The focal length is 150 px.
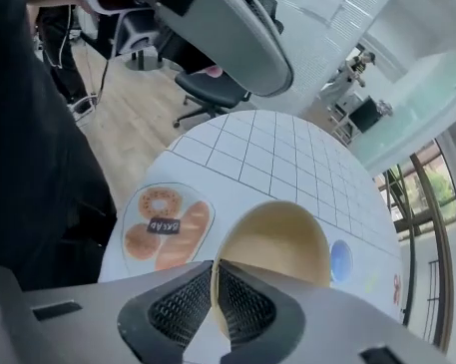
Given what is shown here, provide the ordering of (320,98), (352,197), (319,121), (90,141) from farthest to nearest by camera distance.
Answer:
(320,98), (319,121), (90,141), (352,197)

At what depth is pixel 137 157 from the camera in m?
1.01

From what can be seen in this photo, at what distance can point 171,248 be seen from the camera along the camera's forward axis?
0.20m

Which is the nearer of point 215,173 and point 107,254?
point 107,254

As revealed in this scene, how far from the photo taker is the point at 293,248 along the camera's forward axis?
0.13m

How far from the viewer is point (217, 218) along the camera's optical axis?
0.24 m

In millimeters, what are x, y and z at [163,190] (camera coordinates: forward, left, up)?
(233, 106, -13)

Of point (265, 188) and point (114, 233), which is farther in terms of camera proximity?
point (265, 188)

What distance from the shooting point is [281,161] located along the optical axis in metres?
0.36

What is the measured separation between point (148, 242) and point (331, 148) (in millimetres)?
631

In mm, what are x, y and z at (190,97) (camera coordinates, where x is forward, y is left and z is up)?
(1413, 373, 883)

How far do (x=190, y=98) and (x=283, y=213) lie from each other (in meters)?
1.64

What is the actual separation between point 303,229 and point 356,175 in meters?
0.56

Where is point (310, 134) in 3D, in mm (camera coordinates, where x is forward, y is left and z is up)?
(493, -297, 172)

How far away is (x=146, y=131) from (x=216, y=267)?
133.9 centimetres

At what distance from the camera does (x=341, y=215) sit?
353mm

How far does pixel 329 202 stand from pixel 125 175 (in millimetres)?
1133

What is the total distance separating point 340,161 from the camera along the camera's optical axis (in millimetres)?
490

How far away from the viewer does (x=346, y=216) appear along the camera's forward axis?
1.179ft

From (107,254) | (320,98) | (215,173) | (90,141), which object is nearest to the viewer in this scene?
(107,254)

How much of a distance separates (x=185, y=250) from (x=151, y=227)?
62 mm

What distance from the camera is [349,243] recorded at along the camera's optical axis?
12.53 inches

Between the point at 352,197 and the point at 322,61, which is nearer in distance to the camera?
the point at 352,197
